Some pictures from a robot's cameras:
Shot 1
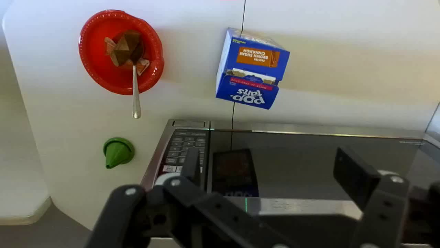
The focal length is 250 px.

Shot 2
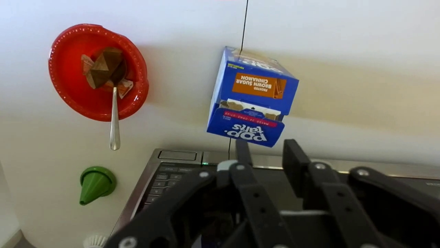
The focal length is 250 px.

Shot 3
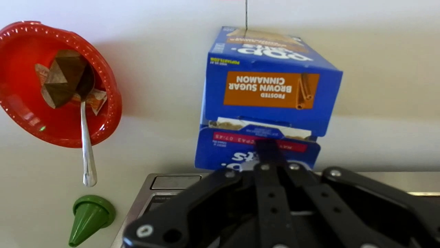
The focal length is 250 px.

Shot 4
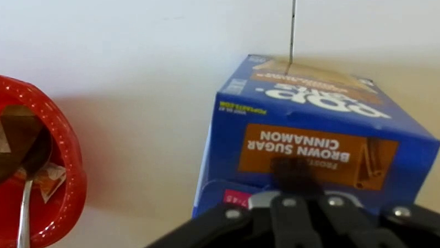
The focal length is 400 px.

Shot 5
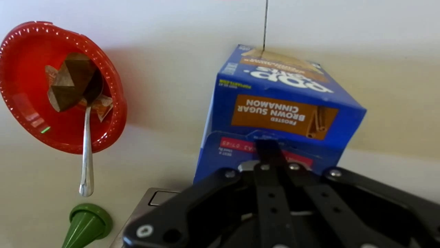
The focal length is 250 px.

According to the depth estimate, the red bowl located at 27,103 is 0.301 meters from the camera.
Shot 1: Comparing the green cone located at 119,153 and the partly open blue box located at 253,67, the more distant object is the green cone.
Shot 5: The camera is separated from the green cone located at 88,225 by 0.395 meters.
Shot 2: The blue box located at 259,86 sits 0.298 meters from the camera.
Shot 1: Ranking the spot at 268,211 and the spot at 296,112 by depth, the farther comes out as the spot at 296,112.
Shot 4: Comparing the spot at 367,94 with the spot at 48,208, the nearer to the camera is the spot at 367,94.
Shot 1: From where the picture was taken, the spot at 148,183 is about 0.366 meters away.
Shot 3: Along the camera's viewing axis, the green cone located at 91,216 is 0.412 meters out.
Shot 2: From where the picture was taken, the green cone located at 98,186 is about 0.495 meters away.
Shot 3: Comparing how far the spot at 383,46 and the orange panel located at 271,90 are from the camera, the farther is the spot at 383,46.
